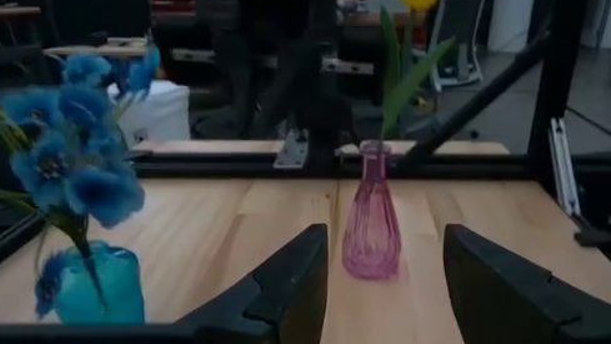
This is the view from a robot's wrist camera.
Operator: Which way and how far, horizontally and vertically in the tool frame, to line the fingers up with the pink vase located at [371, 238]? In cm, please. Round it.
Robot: Move the gripper 1 cm to the right and 15 cm down.
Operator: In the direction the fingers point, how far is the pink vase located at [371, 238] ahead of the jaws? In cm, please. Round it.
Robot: I'd say 28 cm.
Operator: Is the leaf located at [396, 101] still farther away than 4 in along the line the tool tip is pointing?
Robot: yes
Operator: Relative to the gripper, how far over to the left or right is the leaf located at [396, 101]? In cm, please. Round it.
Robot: Just about 3 cm to the right.
